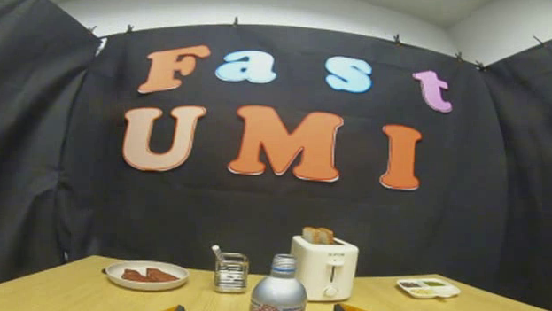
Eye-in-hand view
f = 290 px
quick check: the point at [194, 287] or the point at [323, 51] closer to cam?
The point at [194, 287]
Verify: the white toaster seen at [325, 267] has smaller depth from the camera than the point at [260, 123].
Yep
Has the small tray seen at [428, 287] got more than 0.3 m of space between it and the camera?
Yep
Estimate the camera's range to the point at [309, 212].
0.854 m
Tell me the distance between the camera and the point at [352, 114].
0.948 m
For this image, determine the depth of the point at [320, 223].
0.843 m
